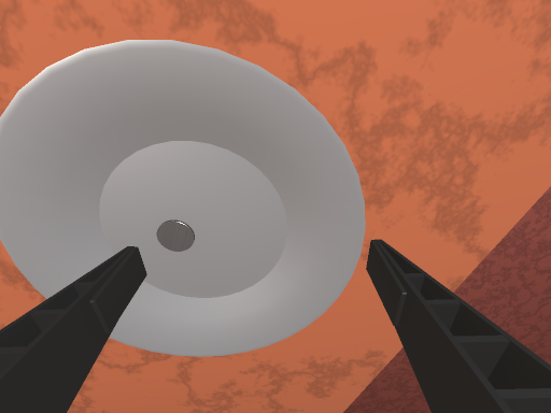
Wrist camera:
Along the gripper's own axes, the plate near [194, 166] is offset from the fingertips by 0.036 metres to the left, 0.023 metres up and 0.050 metres forward.
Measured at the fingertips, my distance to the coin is 0.074 metres.
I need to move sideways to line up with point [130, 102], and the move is 0.057 metres to the left.
